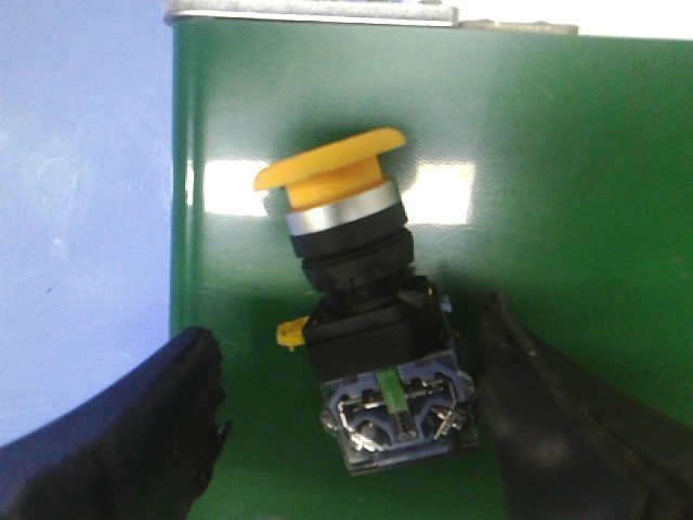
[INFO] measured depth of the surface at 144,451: 0.08 m
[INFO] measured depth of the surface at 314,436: 0.16 m
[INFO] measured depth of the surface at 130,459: 0.08 m
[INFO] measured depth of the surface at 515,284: 0.15 m
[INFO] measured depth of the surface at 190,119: 0.15 m
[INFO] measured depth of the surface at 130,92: 0.21 m
